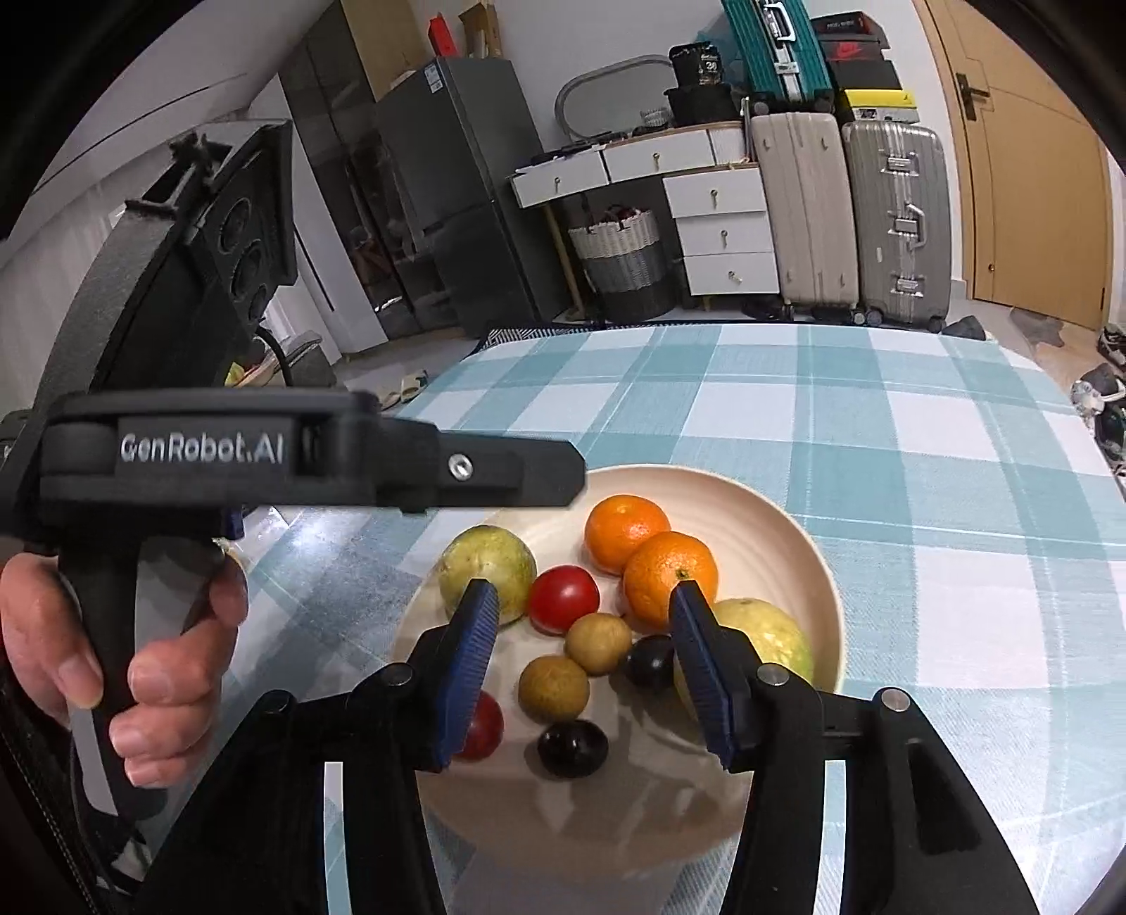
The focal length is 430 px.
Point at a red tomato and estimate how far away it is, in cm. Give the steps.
Position in the image: (564, 592)
Endpoints: (530, 619), (592, 576)
Span in the image = √((592 - 530)² + (619 - 576)²) = 75 px
Actual span ≈ 3.6 cm
Distance from the camera = focal length · actual span / span in the image = 430 · 3.6 / 75 = 20.6 cm
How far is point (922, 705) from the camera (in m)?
0.124
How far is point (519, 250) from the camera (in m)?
1.735
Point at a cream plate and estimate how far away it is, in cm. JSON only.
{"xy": [662, 802], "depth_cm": 13.3}
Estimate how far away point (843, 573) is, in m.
0.188
